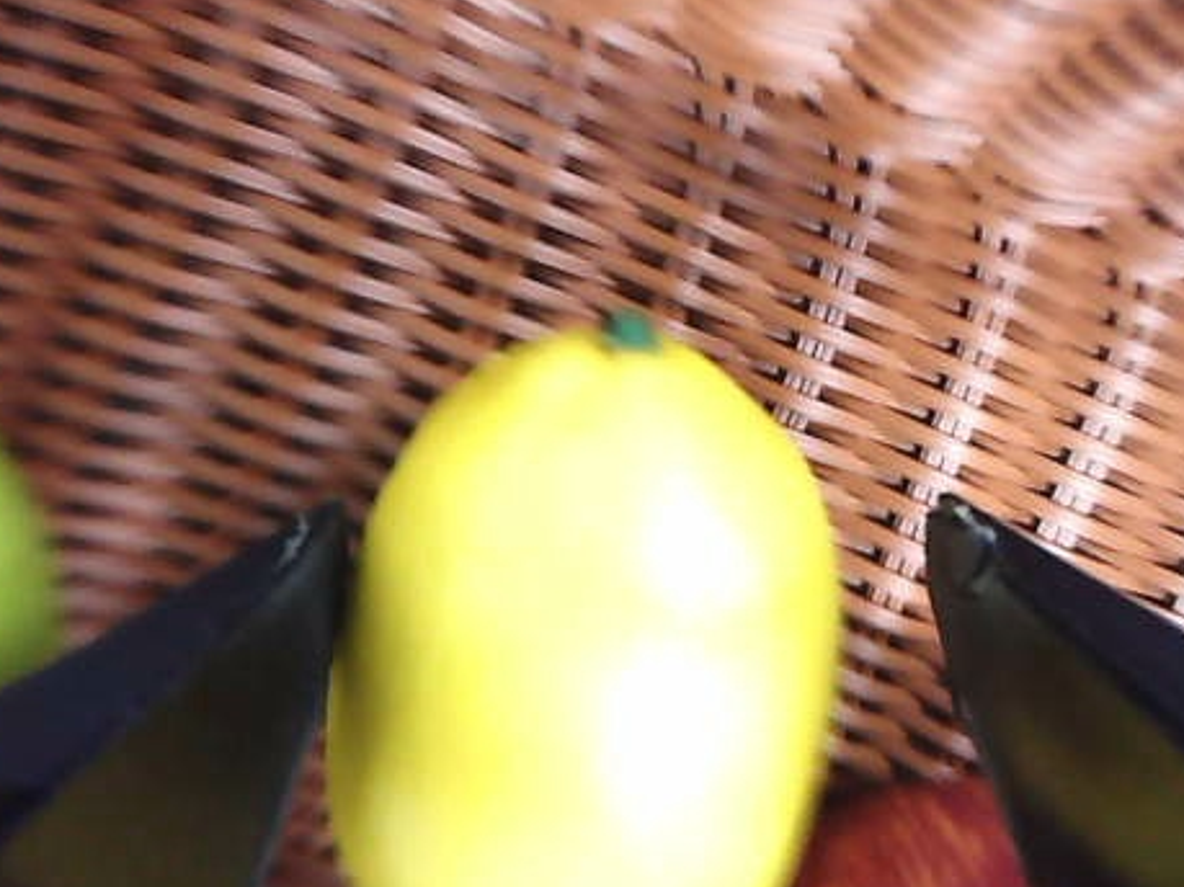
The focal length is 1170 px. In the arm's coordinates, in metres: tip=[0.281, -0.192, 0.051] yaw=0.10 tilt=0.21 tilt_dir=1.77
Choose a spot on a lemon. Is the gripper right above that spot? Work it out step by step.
Lemon: pixel (584, 692)
Going straight down, the gripper lands at: (640, 537)
Gap right in the image: about -0.005 m
Gap up in the image: about -0.006 m
Image right, in the arm's axes = (cos(yaw), sin(yaw)) = (cos(0.10), sin(0.10)) = (0.995, 0.100)
Image up, in the arm's axes = (-sin(yaw), cos(yaw)) = (-0.100, 0.995)
Move = gap right * image right + gap up * image up = -0.005 * (0.995, 0.100) + (-0.006) * (-0.100, 0.995) = (-0.004, -0.006) m
Goal = tip + move = (0.281, -0.192) + (-0.004, -0.006) = (0.277, -0.198) m
Distance to move = sqrt((-0.004)^2 + (-0.006)^2) = 0.007 m
Lined up (within 0.02 m)? 0.007 < 0.02, so yes
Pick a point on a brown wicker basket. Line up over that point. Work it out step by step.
Brown wicker basket: pixel (292, 42)
Going straight down, the gripper lands at: (640, 537)
Gap right in the image: about -0.048 m
Gap up in the image: about 0.058 m
Image right, in the arm's axes = (cos(yaw), sin(yaw)) = (cos(0.10), sin(0.10)) = (0.995, 0.100)
Image up, in the arm's axes = (-sin(yaw), cos(yaw)) = (-0.100, 0.995)
Move = gap right * image right + gap up * image up = -0.048 * (0.995, 0.100) + 0.058 * (-0.100, 0.995) = (-0.054, 0.053) m
Goal = tip + move = (0.281, -0.192) + (-0.054, 0.053) = (0.227, -0.139) m
Distance to move = sqrt((-0.054)^2 + 0.053^2) = 0.076 m
Lined up before moving (within 0.02 m)? 0.076 >= 0.02, so no
